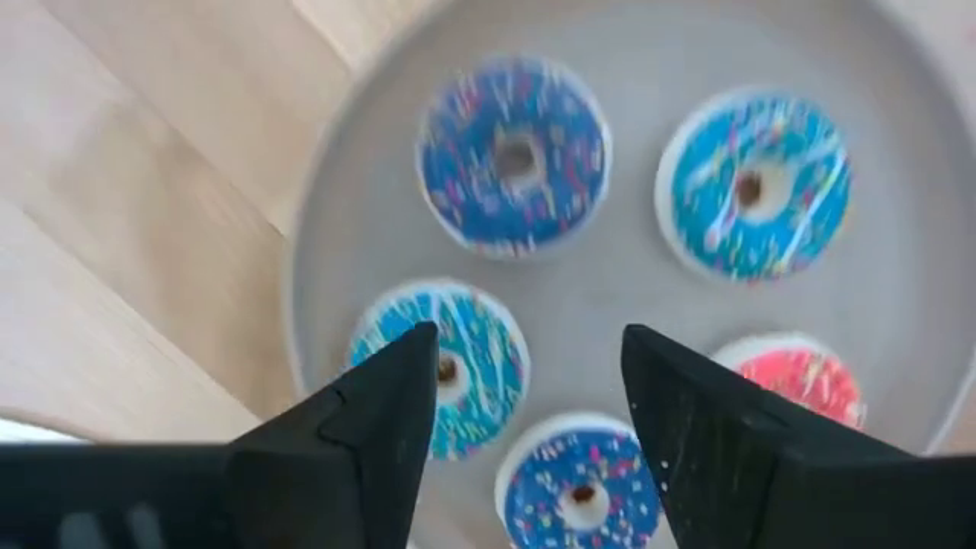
How far are you from the round grey dish near [360, 168]? Measure from the fingertips. (Unit: metres) Answer: 0.071 meters
